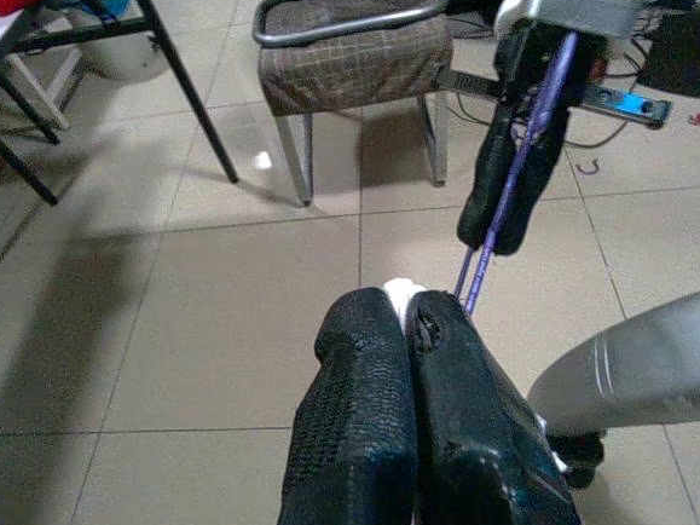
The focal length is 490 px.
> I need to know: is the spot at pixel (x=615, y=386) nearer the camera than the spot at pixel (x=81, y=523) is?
yes
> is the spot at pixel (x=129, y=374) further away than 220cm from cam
no
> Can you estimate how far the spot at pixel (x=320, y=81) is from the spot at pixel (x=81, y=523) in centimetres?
103.1cm
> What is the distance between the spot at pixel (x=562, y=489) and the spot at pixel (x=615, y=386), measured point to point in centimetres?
43.9cm
